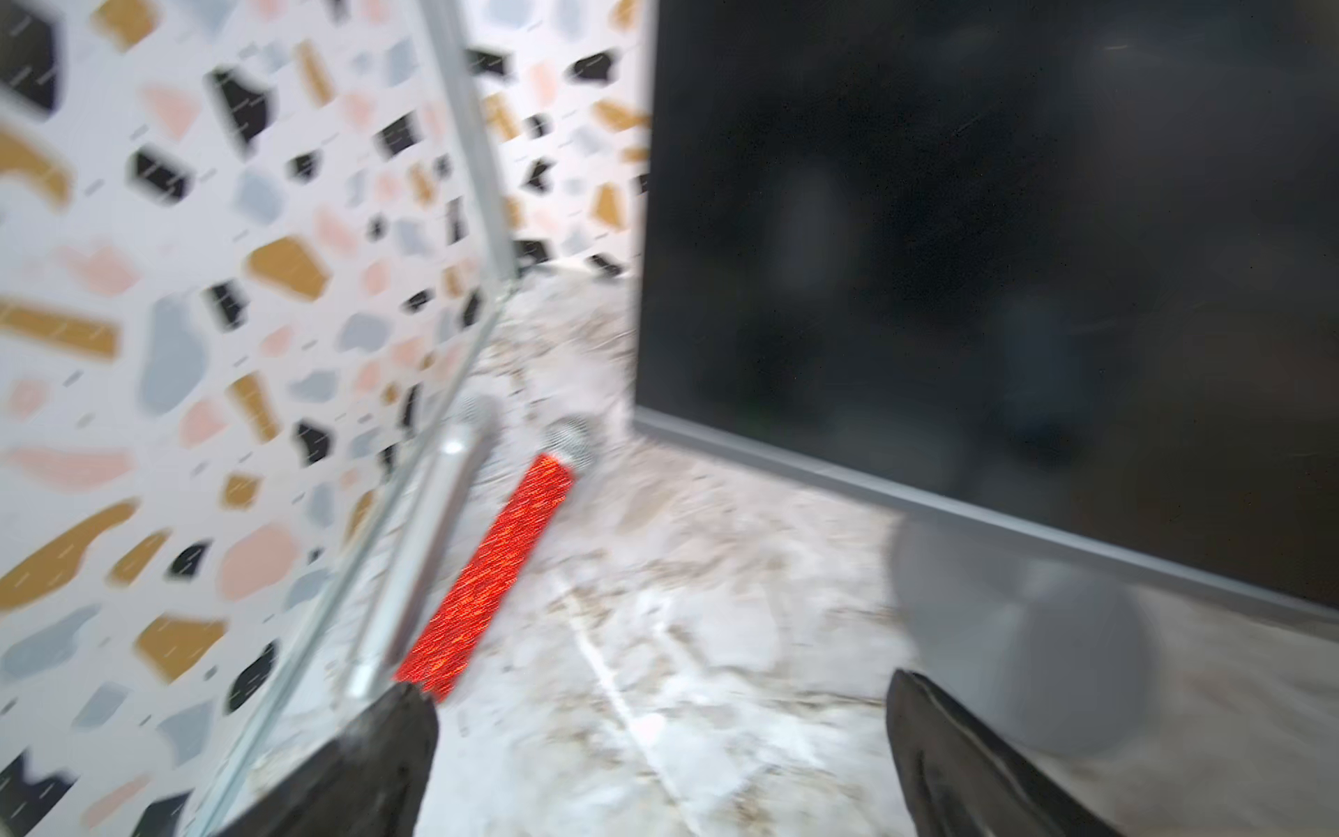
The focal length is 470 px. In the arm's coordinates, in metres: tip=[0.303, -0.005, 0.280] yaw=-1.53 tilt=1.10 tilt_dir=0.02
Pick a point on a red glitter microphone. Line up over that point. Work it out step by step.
Red glitter microphone: at (500, 559)
Going straight down, the gripper lands at: (642, 773)
Gap right in the image ≈ -0.111 m
Gap up in the image ≈ 0.123 m
Image right, in the arm's axes = (cos(yaw), sin(yaw)) = (cos(-1.53), sin(-1.53)) = (0.041, -0.999)
Image up, in the arm's axes = (-sin(yaw), cos(yaw)) = (0.999, 0.041)
Move = gap right · image right + gap up · image up = -0.111 · (0.041, -0.999) + 0.123 · (0.999, 0.041) = (0.118, 0.116) m
Target = tip + move = (0.303, -0.005) + (0.118, 0.116) = (0.421, 0.111) m
Length of the move = √(0.118² + 0.116²) = 0.165 m
Lined up already (within 0.02 m)? 0.165 ≥ 0.02, so no
